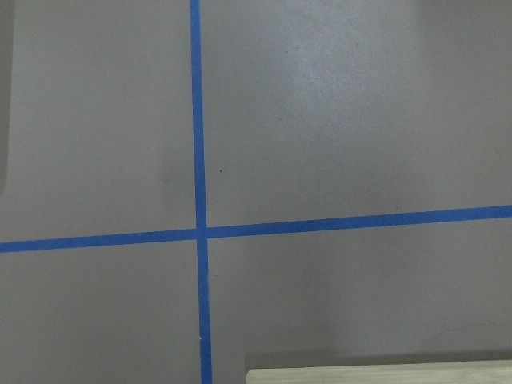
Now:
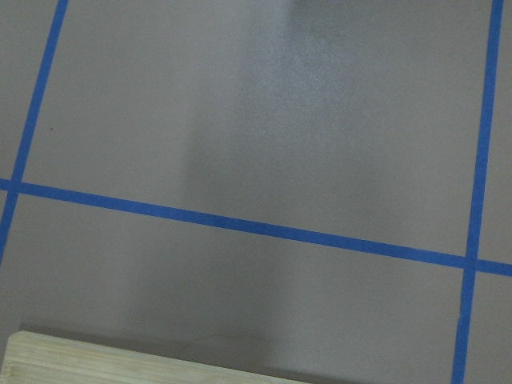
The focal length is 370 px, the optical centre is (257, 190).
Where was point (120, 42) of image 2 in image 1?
[261, 73]
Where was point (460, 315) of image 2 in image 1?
out of view
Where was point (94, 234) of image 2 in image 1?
[291, 259]
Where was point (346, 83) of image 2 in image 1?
[498, 53]
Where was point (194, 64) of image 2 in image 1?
[340, 74]
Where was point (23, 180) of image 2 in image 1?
[208, 225]
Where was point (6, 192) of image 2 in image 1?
[195, 241]
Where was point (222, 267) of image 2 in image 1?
[431, 262]
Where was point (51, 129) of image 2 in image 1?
[221, 170]
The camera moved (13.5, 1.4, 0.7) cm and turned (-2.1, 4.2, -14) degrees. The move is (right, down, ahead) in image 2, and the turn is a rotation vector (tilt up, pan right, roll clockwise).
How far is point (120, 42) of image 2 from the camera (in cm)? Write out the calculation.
Match in image 1: (261, 73)
Lens distortion: small
Without the rotation = (261, 73) rotated by (2.1, -4.2, 14) degrees = (264, 59)
Shift in x = 264 - 120 = 144 px
Pixels from centre = 264 - 257 = 7 px
Depth = (focal length · move right - pixels from centre · move ahead) / shift = (370 · 13.5 - 7 · 0.7) / 144 = (4995 - 4.9) / 144 = 4990.1 / 144 = 34.7 cm
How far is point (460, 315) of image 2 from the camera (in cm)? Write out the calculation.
Match in image 1: out of view, so can't triangulate
Estimated depth ≈ 30.5 cm
